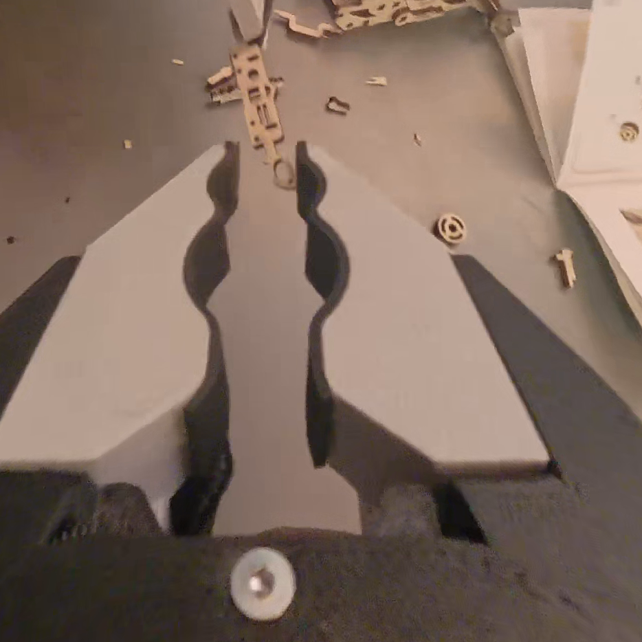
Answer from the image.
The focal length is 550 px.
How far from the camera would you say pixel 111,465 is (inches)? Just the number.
2.6
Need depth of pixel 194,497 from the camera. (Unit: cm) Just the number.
18.7
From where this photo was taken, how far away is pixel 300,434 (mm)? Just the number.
201
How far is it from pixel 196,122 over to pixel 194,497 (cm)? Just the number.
13.7
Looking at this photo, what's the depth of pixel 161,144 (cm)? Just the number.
20.6
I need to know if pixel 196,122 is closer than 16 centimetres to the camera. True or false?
false
